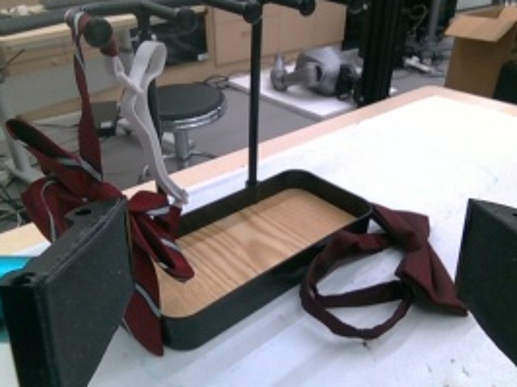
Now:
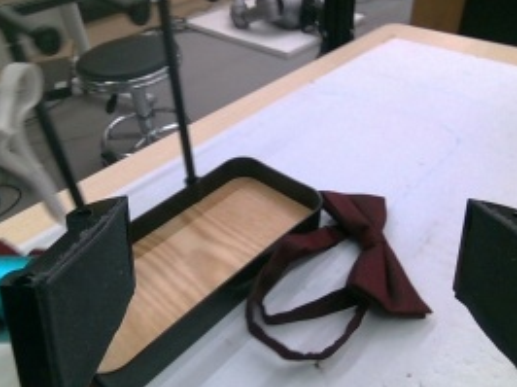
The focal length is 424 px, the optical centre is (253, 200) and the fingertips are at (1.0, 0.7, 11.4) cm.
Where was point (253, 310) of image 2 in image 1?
[307, 291]
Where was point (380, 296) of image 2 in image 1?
[427, 286]
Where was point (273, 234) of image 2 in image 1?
[322, 233]
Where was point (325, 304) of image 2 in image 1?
[373, 294]
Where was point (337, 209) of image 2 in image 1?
[385, 218]
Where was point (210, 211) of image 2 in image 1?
[266, 211]
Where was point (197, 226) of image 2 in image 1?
[253, 222]
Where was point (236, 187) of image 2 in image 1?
[289, 196]
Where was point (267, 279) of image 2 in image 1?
[319, 267]
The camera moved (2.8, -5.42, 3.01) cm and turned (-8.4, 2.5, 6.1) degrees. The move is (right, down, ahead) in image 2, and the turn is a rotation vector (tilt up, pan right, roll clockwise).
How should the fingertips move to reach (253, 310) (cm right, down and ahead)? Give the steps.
Same point in image 1: (307, 291)
Lens distortion: small
Corrected for the turn = (307, 291) rotated by (8.4, -2.5, -6.1) degrees = (293, 222)
Parallax in y = 222 - 310 = -88 px
Pixels from centre = 222 - 200 = 22 px
Depth = (focal length × move down - pixels from centre × move ahead) / parallax = (424 × (-5.42) - 22 × 3.01) / (-88) = (-2298.08 - 66.22) / (-88) = -2364.3 / (-88) = 26.9 cm
Right of the camera = (x - centre x) × depth / focal length = (253 - 253) × 26.9 / 424 = 0.0 cm
Down from the camera = (y - centre y) × depth / focal length = (310 - 200) × 26.9 / 424 = 7.0 cm
From the fingertips = (right, down, depth) - fingertips = (0.0, 7.0, 26.9) - (1.0, 0.7, 11.4) = (-1.0, 6.3, 15.5) cm
Would closing now pinch that exact spot? no
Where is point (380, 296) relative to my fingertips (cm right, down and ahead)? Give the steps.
Same point in image 1: (427, 286)
Lens distortion: small
Corrected for the turn = (427, 286) rotated by (8.4, -2.5, -6.1) degrees = (408, 205)
Parallax in y = 205 - 296 = -91 px
Pixels from centre = 205 - 200 = 5 px
Depth = (focal length × move down - pixels from centre × move ahead) / parallax = (424 × (-5.42) - 5 × 3.01) / (-91) = (-2298.08 - 15.05) / (-91) = -2313.13 / (-91) = 25.4 cm
Right of the camera = (x - centre x) × depth / focal length = (380 - 253) × 25.4 / 424 = 7.6 cm
Down from the camera = (y - centre y) × depth / focal length = (296 - 200) × 25.4 / 424 = 5.8 cm
From the fingertips = (right, down, depth) - fingertips = (7.6, 5.8, 25.4) - (1.0, 0.7, 11.4) = (6.6, 5.1, 14.0) cm
Would closing now pinch that exact spot? no
